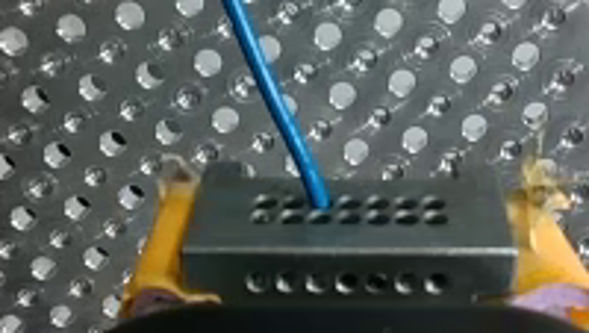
Which is the far one, point x=381, y=63 or point x=101, y=319?
Point x=101, y=319.
So is point x=449, y=25 further from the camera than 0.4 meters, would you say? Reply YES or NO.
NO.
Is point x=463, y=48 less than 0.66 meters away from where the picture was taken? Reply YES or NO.
YES.
Give me the range from the camera to point x=281, y=163. Report lengths in m.
0.296 meters.
At what distance from the camera does point x=434, y=134 appear? Report lengths in m.
0.290 meters.
how about point x=72, y=234, is it farther than 0.1 meters from the camera
Reply YES or NO.
YES.
Say how far point x=101, y=319 is from point x=281, y=163. Report lengths in m.
0.095 meters.
